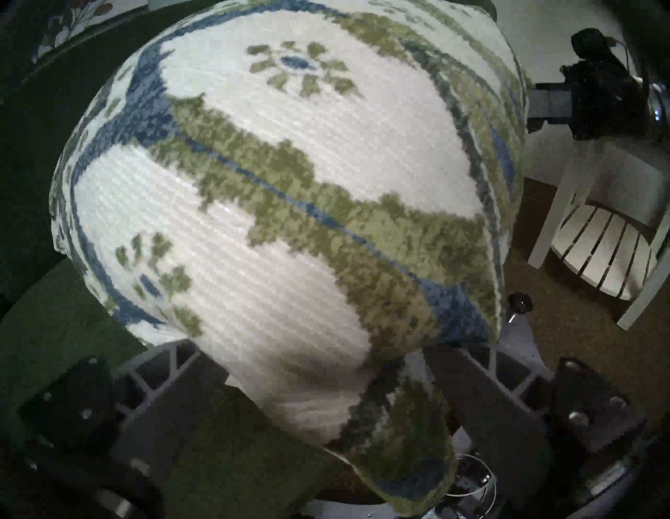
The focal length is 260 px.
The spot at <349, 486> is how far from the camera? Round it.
It's roughly 0.51 m from the lens.

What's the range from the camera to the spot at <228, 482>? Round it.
I'd estimate 0.18 m.

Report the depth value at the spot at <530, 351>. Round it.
Roughly 0.56 m from the viewpoint.

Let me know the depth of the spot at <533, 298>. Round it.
The spot at <533, 298> sits about 0.76 m away.

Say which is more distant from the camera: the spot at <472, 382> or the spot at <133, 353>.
Farther: the spot at <133, 353>

